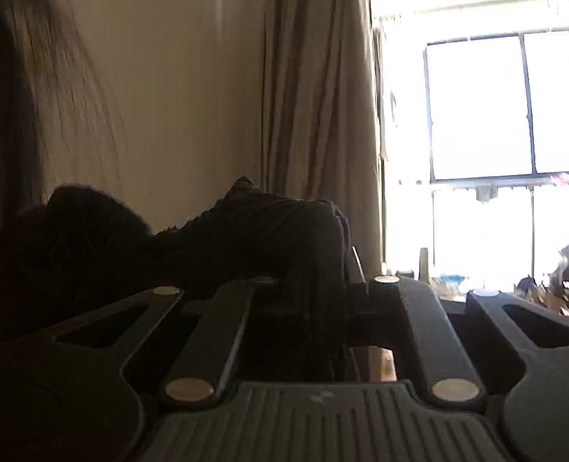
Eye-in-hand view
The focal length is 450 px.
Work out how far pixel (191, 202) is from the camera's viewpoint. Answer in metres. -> roughly 1.999 metres
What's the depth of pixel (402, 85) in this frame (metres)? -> roughly 3.242 metres
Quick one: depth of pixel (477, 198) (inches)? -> roughly 126.3 inches
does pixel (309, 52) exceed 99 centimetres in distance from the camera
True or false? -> true
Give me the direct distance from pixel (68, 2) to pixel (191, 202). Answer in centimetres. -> roughly 102.1 centimetres
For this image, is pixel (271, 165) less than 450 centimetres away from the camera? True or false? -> true
